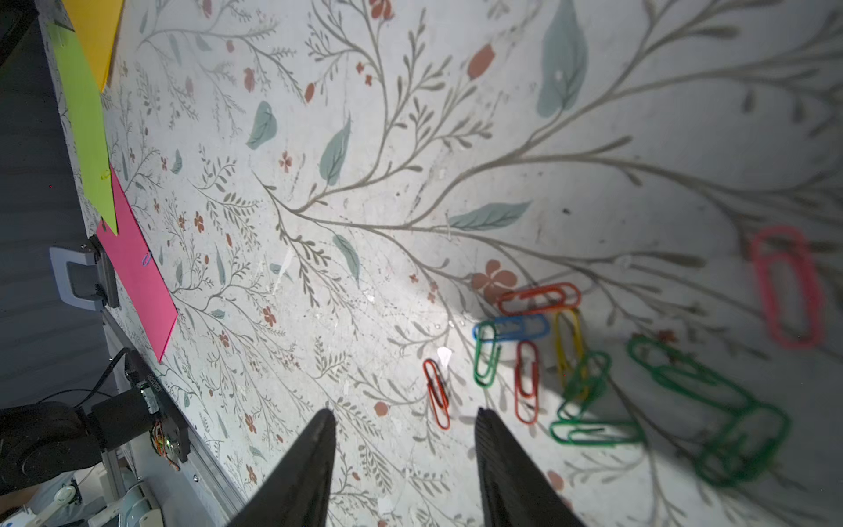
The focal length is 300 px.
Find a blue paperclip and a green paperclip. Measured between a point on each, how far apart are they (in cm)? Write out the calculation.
Blue paperclip: pixel (519, 333), depth ~ 10.5 cm
Green paperclip: pixel (484, 379), depth ~ 11.7 cm
Difference across the image ~ 2.2 cm
Depth difference = 11.7 - 10.5 = 1.2 cm
Distance = sqrt(difference across the image**2 + depth difference**2) = sqrt(2.2**2 + 1.2**2) = 2.5 cm
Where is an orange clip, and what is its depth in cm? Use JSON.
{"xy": [437, 399], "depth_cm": 13.2}
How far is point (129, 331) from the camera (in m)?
0.470
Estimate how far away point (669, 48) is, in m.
0.070
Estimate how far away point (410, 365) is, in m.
0.138
